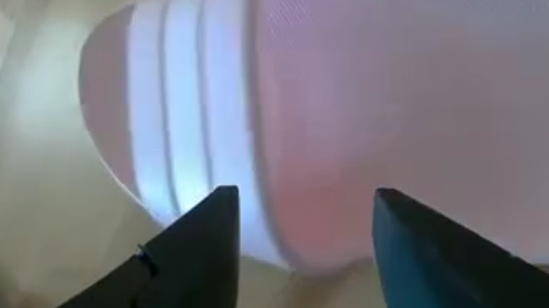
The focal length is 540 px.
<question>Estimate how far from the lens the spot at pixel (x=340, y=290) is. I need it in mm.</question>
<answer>205 mm</answer>
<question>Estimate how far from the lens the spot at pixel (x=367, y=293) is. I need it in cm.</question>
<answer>20.0 cm</answer>
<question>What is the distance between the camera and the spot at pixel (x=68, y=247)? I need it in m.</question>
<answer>0.289 m</answer>
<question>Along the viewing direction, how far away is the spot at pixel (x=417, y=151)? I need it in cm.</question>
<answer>17.1 cm</answer>
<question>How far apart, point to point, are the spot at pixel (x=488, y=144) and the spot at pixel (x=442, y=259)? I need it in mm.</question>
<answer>96 mm</answer>
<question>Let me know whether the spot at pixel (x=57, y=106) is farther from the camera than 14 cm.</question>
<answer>Yes</answer>
